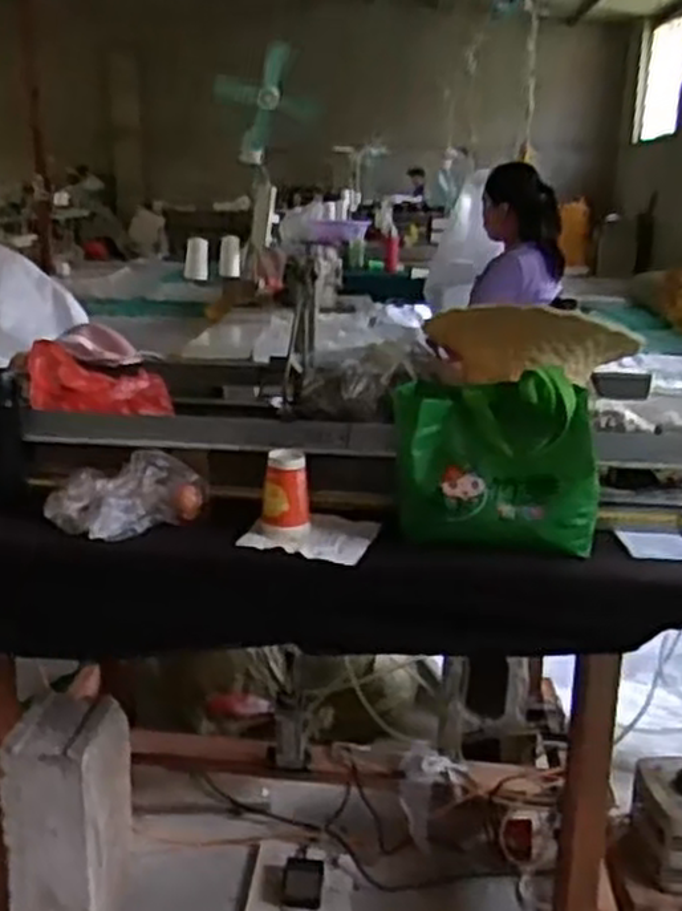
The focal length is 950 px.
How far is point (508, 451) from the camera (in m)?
1.204
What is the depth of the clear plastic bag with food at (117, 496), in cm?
135.0
